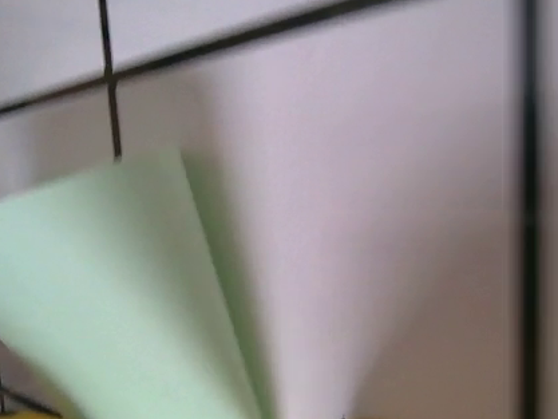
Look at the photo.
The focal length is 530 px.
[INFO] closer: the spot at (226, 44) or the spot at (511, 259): The spot at (511, 259).
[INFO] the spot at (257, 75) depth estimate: 10.2 cm.
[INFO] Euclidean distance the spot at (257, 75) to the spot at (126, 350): 7.7 cm.
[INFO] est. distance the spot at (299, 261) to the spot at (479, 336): 3.6 cm.
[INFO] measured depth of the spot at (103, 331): 13.8 cm.
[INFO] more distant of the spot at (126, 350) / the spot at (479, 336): The spot at (126, 350).
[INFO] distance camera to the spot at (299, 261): 9.8 cm.
